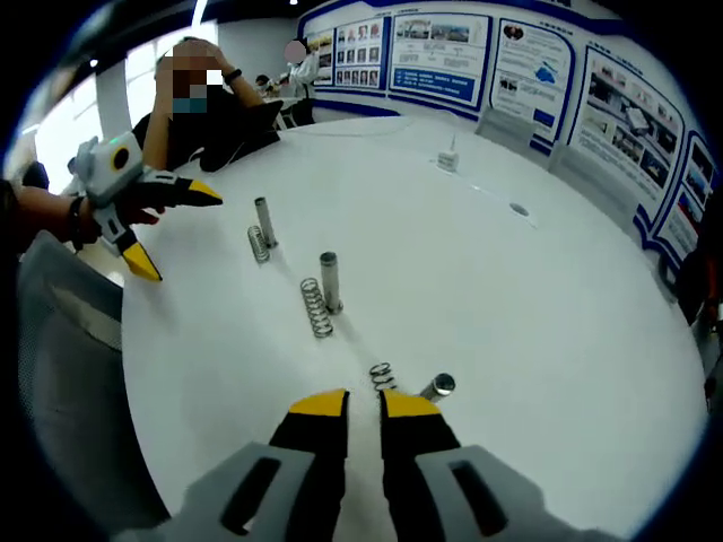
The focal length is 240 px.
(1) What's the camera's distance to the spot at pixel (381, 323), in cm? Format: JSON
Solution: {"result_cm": 19.0}
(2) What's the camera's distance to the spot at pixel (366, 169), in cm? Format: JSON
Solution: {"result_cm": 39.6}
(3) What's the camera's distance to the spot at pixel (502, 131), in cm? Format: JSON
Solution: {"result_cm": 136.7}
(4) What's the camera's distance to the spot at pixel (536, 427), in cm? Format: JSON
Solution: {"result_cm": 12.6}
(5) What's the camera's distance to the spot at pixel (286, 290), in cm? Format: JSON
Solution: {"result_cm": 20.6}
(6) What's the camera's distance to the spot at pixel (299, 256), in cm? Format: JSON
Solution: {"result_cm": 23.5}
